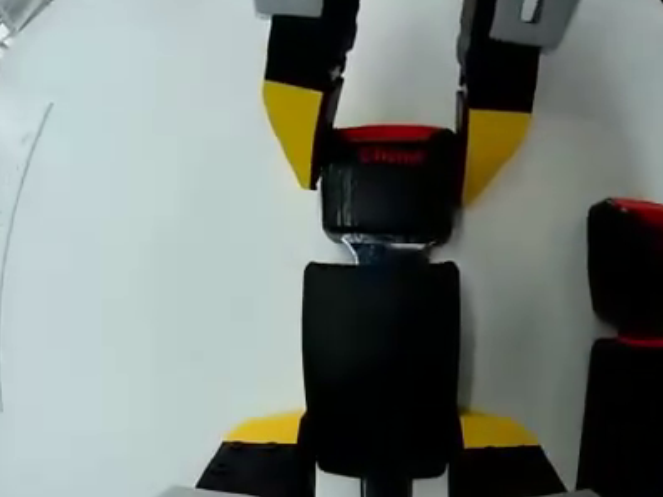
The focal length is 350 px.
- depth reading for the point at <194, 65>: 20 cm
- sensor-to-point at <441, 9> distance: 17 cm
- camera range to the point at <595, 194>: 12 cm
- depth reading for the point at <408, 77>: 16 cm
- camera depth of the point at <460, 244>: 13 cm
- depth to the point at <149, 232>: 17 cm
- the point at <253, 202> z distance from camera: 16 cm
